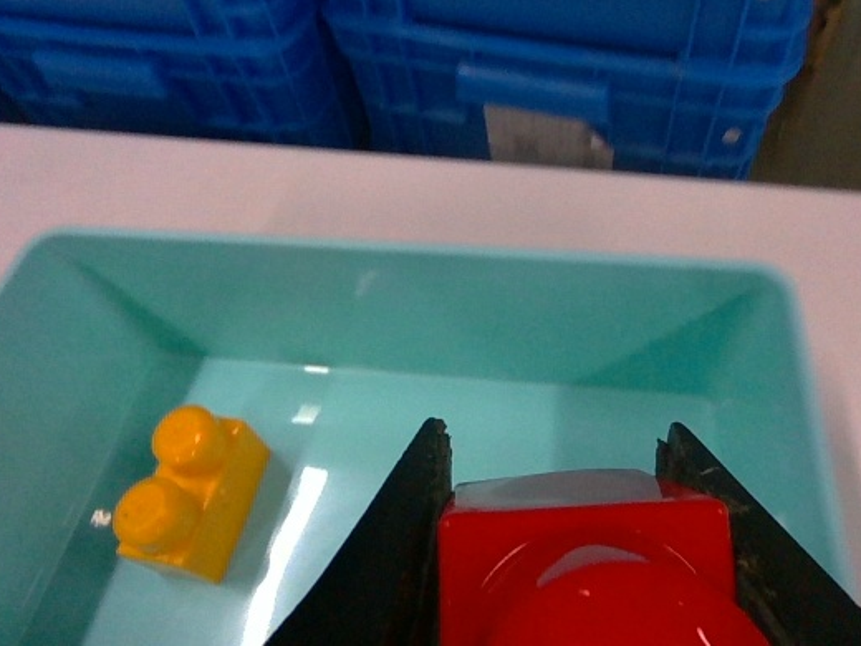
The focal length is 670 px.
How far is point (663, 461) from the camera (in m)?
0.105
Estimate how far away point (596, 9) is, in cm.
39.6
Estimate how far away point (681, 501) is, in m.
0.073
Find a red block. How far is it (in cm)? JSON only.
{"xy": [590, 573], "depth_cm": 6.5}
